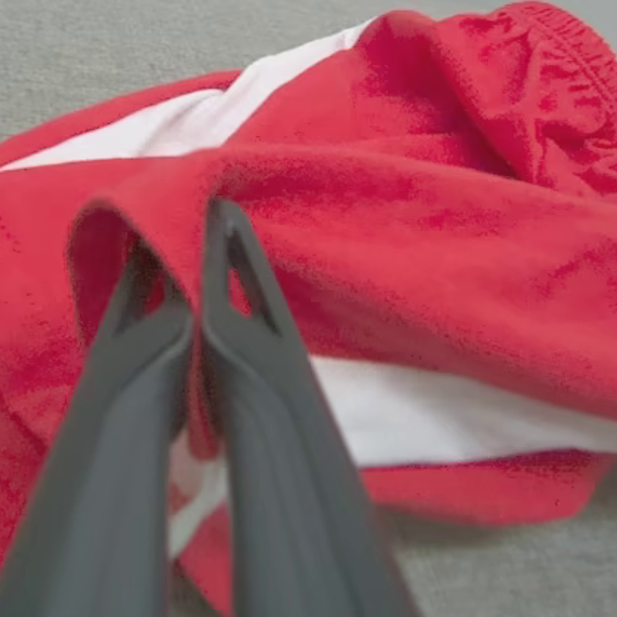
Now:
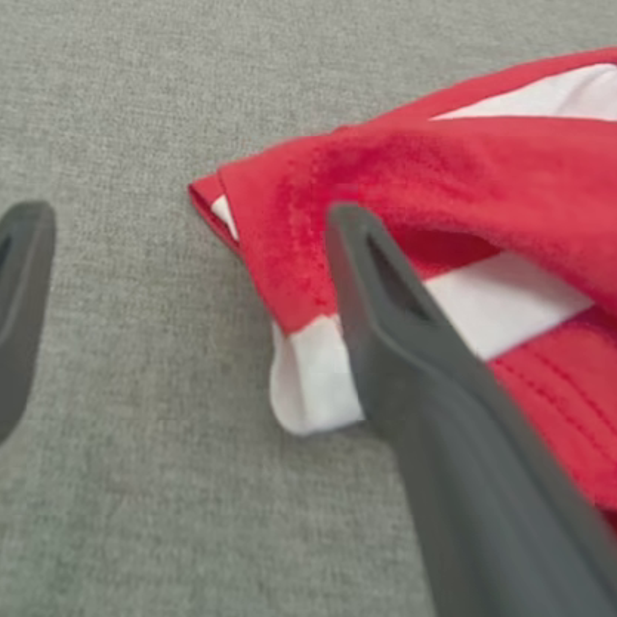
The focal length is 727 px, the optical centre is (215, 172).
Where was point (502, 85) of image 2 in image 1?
[91, 121]
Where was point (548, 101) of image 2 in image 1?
[135, 137]
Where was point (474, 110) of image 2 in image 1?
[52, 154]
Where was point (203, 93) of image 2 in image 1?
out of view
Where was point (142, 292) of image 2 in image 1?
out of view
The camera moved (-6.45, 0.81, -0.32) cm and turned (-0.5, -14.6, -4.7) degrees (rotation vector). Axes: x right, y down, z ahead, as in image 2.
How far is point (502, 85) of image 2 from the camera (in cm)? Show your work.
Same point in image 1: (91, 121)
Lens distortion: small
Without the rotation = (91, 121) rotated by (0.5, 14.6, 4.7) degrees = (282, 113)
Shift in x = 282 - 502 = -220 px
Pixels from centre = 282 - 215 = 67 px
Depth = (focal length * move right - pixels from centre * move ahead) / shift = (727 * (-6.45) - 67 * (-0.32)) / (-220) = (-4689.15 - (-21.44)) / (-220) = -4667.71 / (-220) = 21.2 cm
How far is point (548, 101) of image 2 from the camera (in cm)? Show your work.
Same point in image 1: (135, 137)
Lens distortion: small
Without the rotation = (135, 137) rotated by (0.5, 14.6, 4.7) degrees = (325, 132)
Shift in x = 325 - 548 = -223 px
Pixels from centre = 325 - 215 = 110 px
Depth = (focal length * move right - pixels from centre * move ahead) / shift = (727 * (-6.45) - 110 * (-0.32)) / (-223) = (-4689.15 - (-35.2)) / (-223) = -4653.95 / (-223) = 20.9 cm
